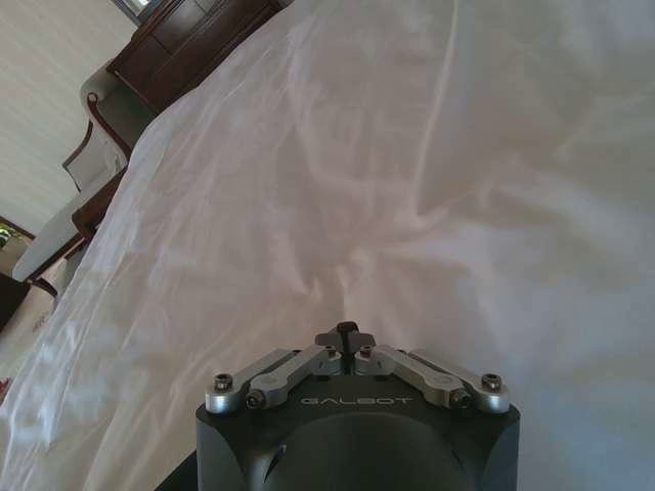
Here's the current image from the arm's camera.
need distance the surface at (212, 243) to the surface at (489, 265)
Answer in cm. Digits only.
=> 36.4
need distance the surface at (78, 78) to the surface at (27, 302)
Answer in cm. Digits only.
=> 240.8
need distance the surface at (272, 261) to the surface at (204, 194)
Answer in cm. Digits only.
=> 26.9
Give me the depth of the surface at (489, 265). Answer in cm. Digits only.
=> 23.1
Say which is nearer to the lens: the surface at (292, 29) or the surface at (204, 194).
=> surface at (204, 194)
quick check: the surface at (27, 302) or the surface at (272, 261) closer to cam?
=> surface at (272, 261)
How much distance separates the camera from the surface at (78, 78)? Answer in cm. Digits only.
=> 311.6
